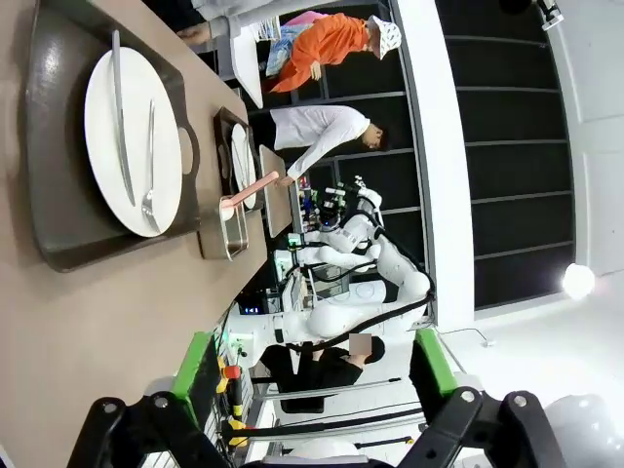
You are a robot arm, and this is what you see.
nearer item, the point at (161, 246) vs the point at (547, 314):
The point at (161, 246)
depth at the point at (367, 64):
4.4 metres
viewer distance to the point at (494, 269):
5.0 metres
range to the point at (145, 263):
0.4 metres
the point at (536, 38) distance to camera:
4.2 metres
